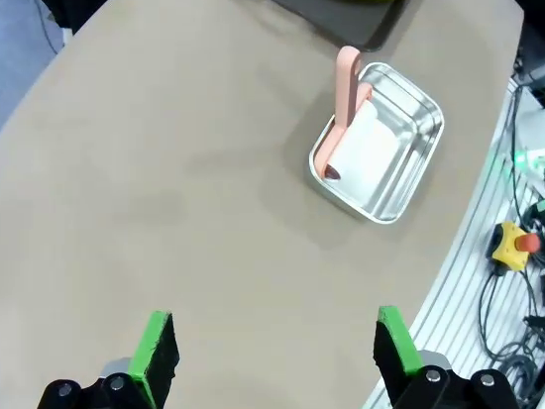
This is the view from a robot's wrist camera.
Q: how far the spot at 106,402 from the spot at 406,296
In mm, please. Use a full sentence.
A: A straight line from the spot at 106,402 to the spot at 406,296 would be 426 mm long.
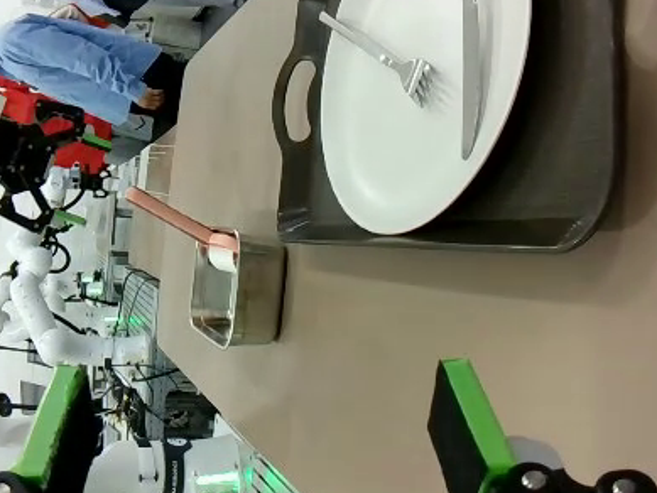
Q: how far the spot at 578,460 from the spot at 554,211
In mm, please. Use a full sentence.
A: A straight line from the spot at 578,460 to the spot at 554,211 would be 131 mm long.
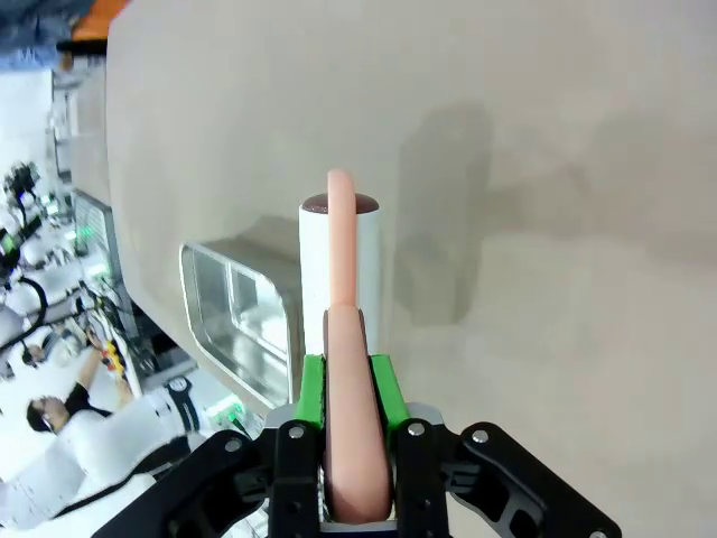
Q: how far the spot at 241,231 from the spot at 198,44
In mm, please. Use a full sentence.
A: A straight line from the spot at 241,231 to the spot at 198,44 would be 227 mm long.
